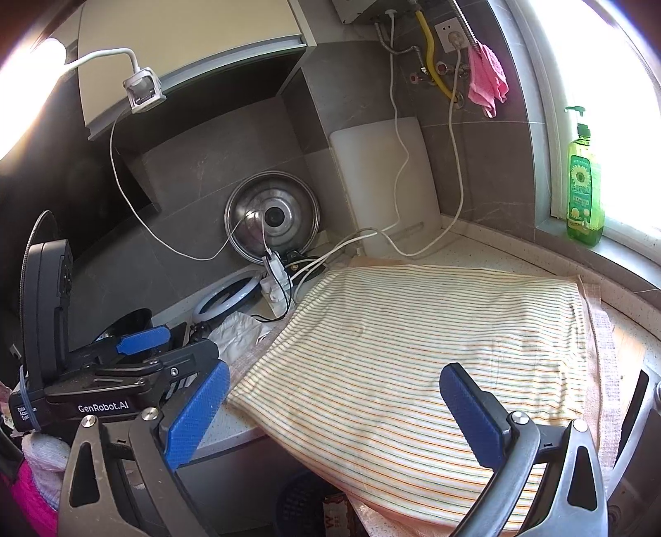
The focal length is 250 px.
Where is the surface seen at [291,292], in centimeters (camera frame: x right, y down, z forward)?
(-10.3, 1.2, 62.8)

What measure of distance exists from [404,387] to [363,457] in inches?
4.48

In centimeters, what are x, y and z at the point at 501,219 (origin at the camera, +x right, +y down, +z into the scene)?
(41.0, -16.6, 50.7)

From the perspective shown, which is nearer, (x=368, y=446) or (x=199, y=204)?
(x=368, y=446)

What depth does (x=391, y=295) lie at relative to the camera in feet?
1.64

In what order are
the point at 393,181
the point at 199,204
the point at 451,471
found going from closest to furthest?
the point at 451,471 < the point at 393,181 < the point at 199,204

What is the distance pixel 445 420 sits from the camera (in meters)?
0.25

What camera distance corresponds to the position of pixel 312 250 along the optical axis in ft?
2.81

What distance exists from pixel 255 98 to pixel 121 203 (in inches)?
18.78

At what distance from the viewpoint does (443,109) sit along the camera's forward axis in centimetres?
47.4

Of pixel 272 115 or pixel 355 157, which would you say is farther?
pixel 272 115

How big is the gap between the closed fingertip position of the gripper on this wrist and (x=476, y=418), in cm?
7.7

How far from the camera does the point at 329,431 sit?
0.30m

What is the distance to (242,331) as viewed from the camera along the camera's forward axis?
576 mm

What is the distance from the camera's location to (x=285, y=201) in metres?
0.74

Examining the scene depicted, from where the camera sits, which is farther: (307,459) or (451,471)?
(307,459)

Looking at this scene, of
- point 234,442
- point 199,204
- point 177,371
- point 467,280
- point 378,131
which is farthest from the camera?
point 199,204

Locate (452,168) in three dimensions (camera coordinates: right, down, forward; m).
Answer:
(0.316, -0.315, 0.572)

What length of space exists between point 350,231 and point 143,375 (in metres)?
0.63

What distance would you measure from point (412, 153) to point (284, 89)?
41.7 centimetres

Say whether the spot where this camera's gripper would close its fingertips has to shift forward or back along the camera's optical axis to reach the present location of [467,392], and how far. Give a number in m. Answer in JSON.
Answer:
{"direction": "back", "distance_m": 0.045}

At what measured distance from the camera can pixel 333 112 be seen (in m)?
0.50

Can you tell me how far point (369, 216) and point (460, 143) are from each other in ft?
1.02

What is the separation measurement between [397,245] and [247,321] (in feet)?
1.46

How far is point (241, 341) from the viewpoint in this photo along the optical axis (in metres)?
0.54

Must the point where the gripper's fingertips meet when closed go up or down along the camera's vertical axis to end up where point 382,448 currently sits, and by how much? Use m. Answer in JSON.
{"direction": "down", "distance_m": 0.152}

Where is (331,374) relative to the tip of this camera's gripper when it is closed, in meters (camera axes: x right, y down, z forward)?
(-0.003, 0.101, 0.258)
